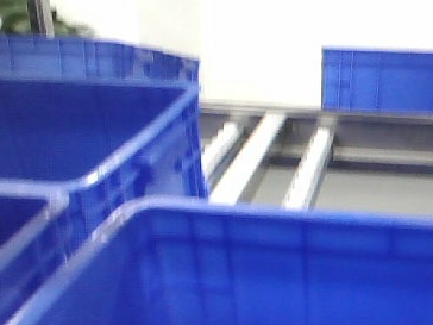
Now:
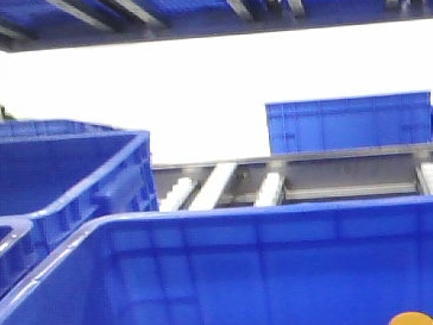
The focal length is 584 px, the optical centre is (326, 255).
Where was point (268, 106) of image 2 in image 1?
[325, 51]
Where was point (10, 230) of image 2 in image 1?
[45, 204]
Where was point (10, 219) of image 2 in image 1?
[47, 188]
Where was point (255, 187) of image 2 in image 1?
[302, 141]
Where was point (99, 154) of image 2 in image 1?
[146, 102]
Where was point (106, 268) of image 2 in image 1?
[142, 253]
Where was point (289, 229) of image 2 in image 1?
[339, 236]
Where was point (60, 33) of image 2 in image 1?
out of view
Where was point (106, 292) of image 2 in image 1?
[141, 277]
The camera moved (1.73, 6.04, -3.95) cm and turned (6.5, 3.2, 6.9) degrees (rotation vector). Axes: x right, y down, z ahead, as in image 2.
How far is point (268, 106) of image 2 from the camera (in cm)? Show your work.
In image 1: (325, 51)
Lens distortion: small
Without the rotation = (325, 51) rotated by (-6.5, -3.2, -6.9) degrees = (273, 126)
Disparity in y = 126 - 106 = 20 px
Pixels from centre = 126 - 255 = -129 px
Depth = (focal length * move down - pixels from centre * move ahead) / disparity = (584 * 6.04 - (-129) * (-3.95)) / 20 = (3527.36 - 509.55) / 20 = 3017.81 / 20 = 150.9 cm
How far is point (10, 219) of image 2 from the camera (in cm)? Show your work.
In image 1: (47, 188)
Lens distortion: small
Without the rotation = (47, 188) rotated by (-6.5, -3.2, -6.9) degrees = (5, 290)
Disparity in y = 290 - 219 = 71 px
Pixels from centre = 290 - 255 = 35 px
Depth = (focal length * move down - pixels from centre * move ahead) / disparity = (584 * 6.04 - 35 * (-3.95)) / 71 = (3527.36 - (-138.25)) / 71 = 3665.61 / 71 = 51.6 cm
